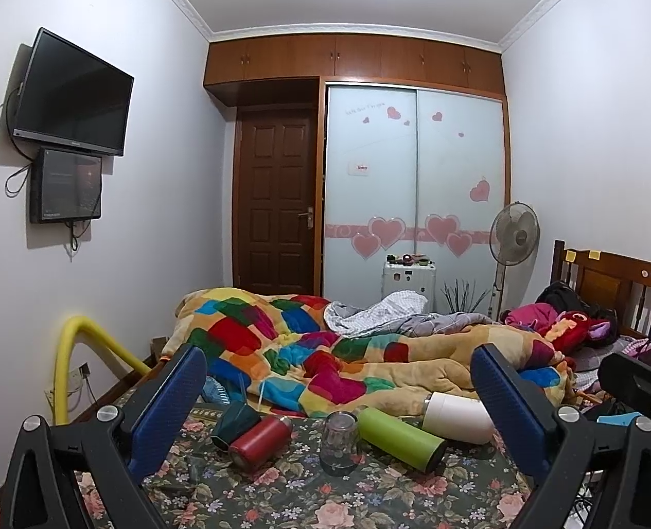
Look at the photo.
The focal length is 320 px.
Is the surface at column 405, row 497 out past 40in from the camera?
no
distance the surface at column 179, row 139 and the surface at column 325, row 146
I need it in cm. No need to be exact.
about 112cm
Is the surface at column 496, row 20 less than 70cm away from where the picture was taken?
no
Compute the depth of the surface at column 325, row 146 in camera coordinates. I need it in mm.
about 2321mm
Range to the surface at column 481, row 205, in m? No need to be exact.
about 2.29m
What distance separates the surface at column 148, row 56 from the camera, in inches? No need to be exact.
about 56in
